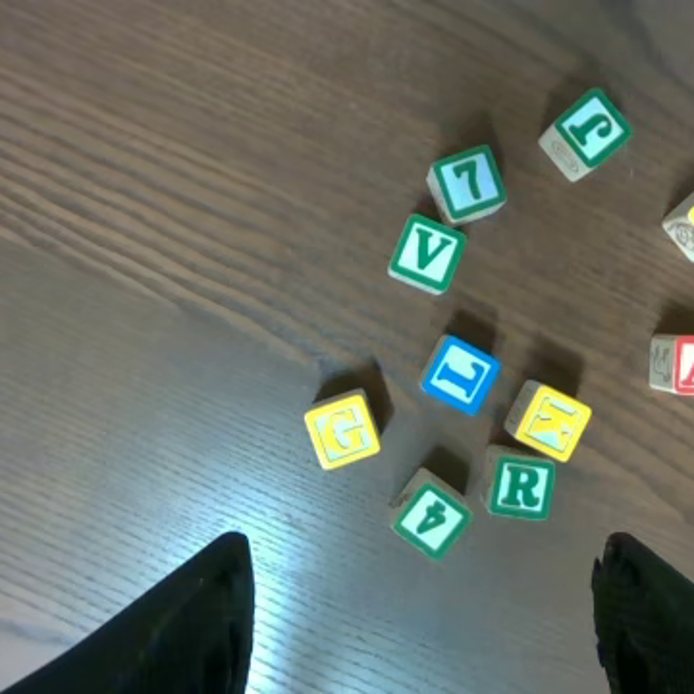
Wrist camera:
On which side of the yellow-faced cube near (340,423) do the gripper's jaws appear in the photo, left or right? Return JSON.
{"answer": "right"}
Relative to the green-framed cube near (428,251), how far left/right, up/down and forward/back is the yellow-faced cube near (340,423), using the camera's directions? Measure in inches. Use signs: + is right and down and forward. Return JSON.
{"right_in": -1.7, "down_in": 3.3, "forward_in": 0.0}
